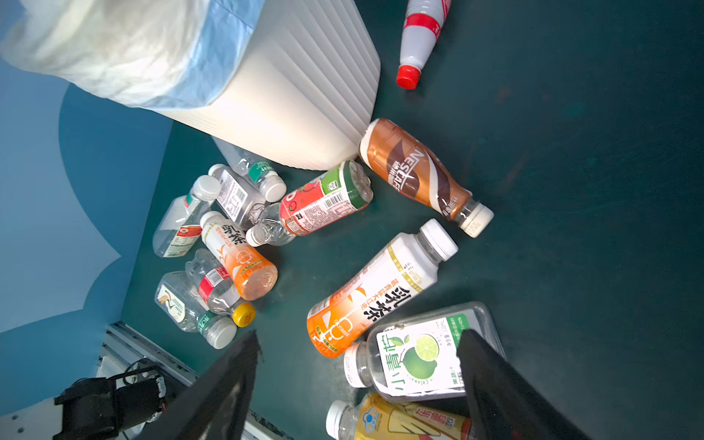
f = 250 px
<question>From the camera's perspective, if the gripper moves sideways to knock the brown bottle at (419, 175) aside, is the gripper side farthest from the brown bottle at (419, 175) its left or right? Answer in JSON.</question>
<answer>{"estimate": "left"}</answer>
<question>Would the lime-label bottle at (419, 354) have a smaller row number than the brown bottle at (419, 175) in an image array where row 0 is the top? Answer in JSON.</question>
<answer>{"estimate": "no"}</answer>
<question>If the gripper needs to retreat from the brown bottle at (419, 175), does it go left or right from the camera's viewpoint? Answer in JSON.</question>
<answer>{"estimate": "left"}</answer>
